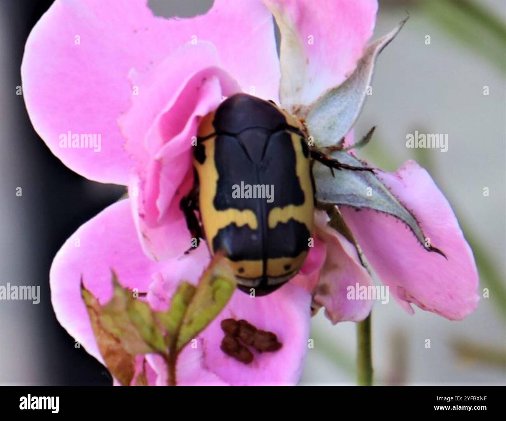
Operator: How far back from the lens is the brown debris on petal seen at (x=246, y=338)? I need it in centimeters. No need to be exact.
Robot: 13
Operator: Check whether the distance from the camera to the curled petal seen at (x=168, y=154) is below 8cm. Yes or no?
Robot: no
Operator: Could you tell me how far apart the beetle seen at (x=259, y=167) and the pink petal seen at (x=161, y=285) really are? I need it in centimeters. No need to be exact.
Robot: 2
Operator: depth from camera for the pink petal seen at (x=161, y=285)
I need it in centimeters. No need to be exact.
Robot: 13
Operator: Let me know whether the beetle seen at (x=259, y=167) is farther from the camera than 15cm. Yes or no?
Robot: no
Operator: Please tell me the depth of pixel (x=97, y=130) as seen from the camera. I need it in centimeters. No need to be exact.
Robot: 13
